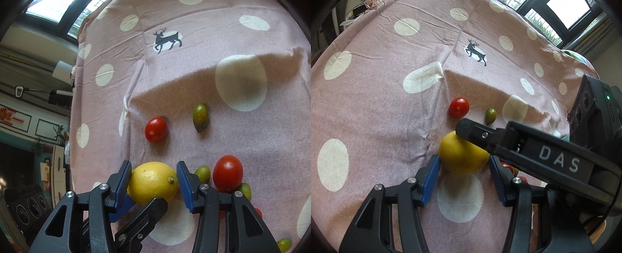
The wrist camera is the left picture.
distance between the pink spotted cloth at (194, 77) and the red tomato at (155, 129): 7.7 centimetres
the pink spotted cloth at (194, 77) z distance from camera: 12.1 centimetres
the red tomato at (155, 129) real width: 3.0 centimetres
